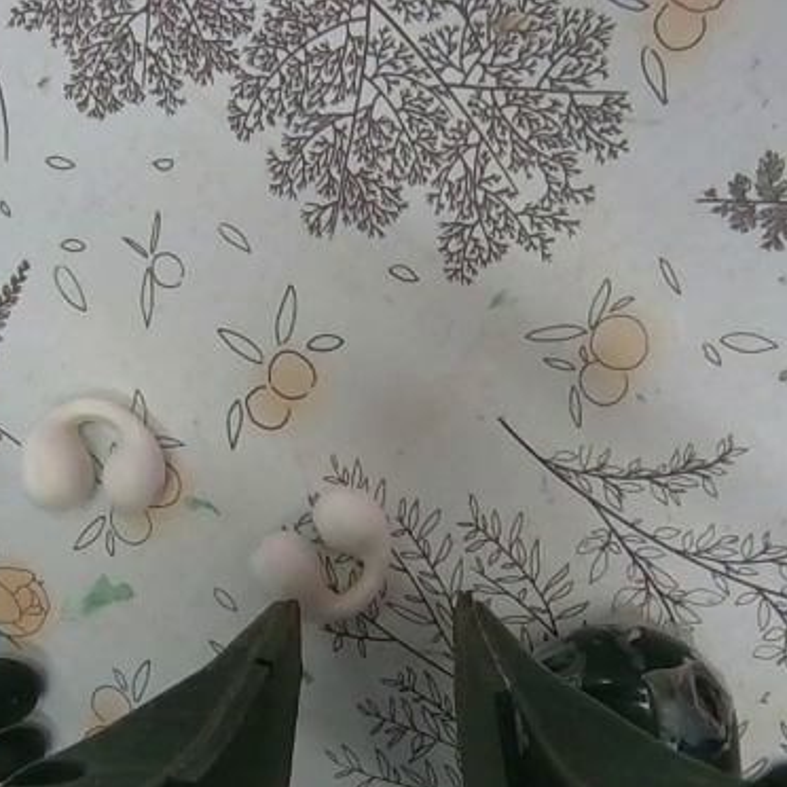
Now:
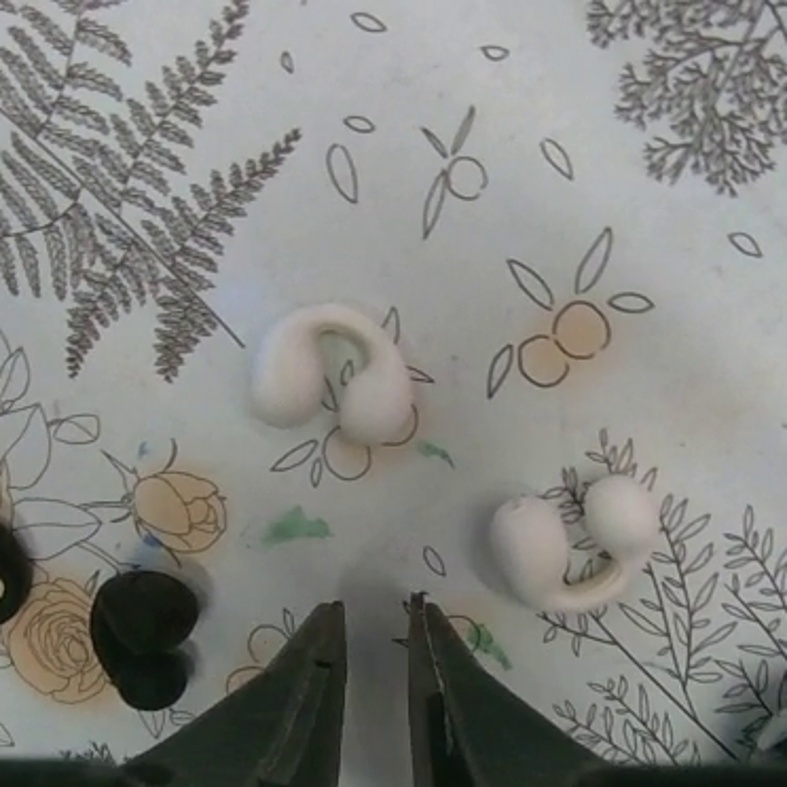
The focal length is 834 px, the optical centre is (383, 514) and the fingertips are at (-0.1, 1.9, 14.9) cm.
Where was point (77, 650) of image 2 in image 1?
out of view
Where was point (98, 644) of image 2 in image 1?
out of view
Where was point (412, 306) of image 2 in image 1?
[152, 385]
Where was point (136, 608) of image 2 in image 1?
out of view
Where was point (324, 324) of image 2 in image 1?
[77, 417]
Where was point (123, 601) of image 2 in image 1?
out of view
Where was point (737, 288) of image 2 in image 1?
[407, 311]
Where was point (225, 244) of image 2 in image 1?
out of view
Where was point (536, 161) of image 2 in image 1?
[218, 244]
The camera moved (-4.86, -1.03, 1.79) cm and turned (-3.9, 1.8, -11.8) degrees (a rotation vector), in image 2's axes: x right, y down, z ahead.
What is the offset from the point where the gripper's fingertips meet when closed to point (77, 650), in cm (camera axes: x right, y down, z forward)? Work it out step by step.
Match in image 1: out of view, so can't triangulate
Depth by eye ≈ 17.0 cm
Right of the camera = (x - centre x) × depth / focal length = (77 - 383) × 17.0 / 834 = -6.2 cm
Down from the camera = (y - centre y) × depth / focal length = (650 - 514) × 17.0 / 834 = 2.8 cm
From the fingertips = (right, down, depth) - fingertips = (-6.2, 2.8, 17.0) - (-0.1, 1.9, 14.9) = (-6.1, 0.9, 2.1) cm
If I closed now, would that point be between the fingertips? no
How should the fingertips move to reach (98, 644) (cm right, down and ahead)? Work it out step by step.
Match in image 1: out of view, so can't triangulate
Depth by eye ≈ 16.1 cm
Right of the camera = (x - centre x) × depth / focal length = (98 - 383) × 16.1 / 834 = -5.5 cm
Down from the camera = (y - centre y) × depth / focal length = (644 - 514) × 16.1 / 834 = 2.5 cm
From the fingertips = (right, down, depth) - fingertips = (-5.5, 2.5, 16.1) - (-0.1, 1.9, 14.9) = (-5.4, 0.6, 1.2) cm
If I closed now, would that point be between the fingertips? no
